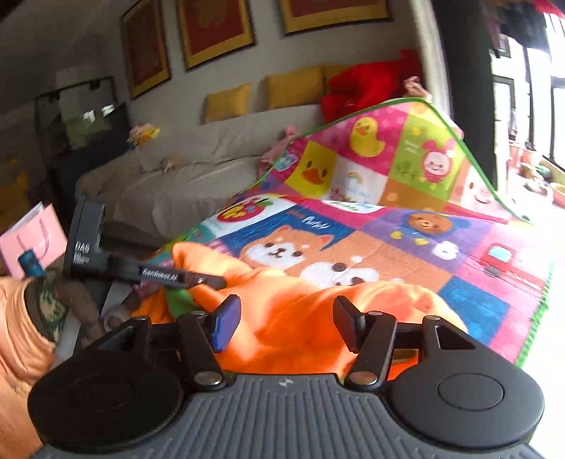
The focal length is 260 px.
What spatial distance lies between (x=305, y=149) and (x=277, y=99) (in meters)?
0.771

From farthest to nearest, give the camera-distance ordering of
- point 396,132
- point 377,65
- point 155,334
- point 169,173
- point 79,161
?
point 79,161
point 169,173
point 377,65
point 396,132
point 155,334

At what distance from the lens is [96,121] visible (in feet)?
6.897

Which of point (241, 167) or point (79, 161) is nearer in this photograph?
point (241, 167)

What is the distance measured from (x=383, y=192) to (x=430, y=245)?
1.330 ft

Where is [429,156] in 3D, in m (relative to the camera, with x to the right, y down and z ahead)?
(0.398, -0.226, 0.627)

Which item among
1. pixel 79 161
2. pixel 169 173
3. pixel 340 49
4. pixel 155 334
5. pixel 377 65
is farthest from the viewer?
pixel 79 161

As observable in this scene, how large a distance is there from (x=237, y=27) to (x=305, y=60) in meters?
0.611

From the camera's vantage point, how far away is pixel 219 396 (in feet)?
0.157

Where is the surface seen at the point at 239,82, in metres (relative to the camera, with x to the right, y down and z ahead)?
(-0.335, -1.131, 1.646)

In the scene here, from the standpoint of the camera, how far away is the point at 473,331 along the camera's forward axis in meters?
0.225

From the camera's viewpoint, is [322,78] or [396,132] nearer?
[396,132]

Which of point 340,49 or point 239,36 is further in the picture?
point 239,36

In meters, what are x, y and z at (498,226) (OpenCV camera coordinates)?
(0.394, -0.022, 0.368)

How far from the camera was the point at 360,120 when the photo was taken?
724 millimetres

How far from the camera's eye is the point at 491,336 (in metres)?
0.211

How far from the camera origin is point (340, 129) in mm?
802

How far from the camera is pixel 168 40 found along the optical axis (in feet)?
5.393

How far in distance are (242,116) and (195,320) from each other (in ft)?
5.689

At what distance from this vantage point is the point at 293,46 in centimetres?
136.6

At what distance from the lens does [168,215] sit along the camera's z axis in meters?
1.310

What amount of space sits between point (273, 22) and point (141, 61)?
1.471 metres

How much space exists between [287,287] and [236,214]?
398 mm
